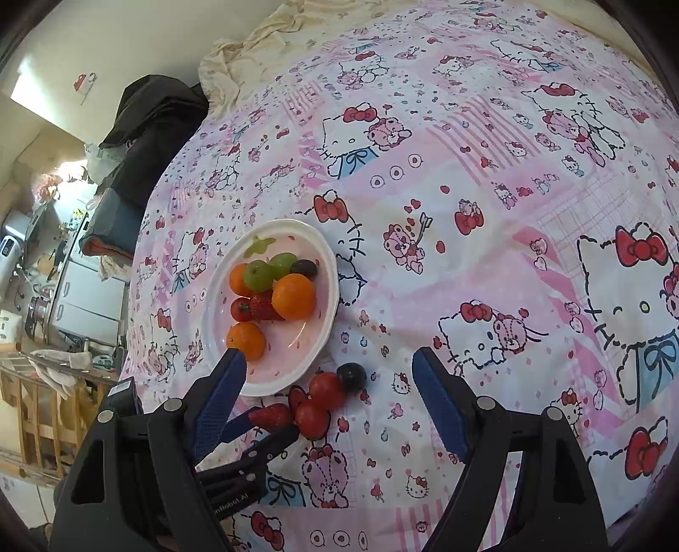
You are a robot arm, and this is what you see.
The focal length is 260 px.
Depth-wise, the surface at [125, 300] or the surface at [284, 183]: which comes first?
surface at [284, 183]
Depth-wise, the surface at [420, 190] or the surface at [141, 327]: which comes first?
surface at [420, 190]
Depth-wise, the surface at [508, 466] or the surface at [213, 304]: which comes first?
surface at [508, 466]
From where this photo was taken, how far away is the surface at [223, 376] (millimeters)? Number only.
90
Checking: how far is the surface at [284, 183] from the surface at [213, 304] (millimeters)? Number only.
188
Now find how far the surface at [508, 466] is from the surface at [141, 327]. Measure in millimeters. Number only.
565
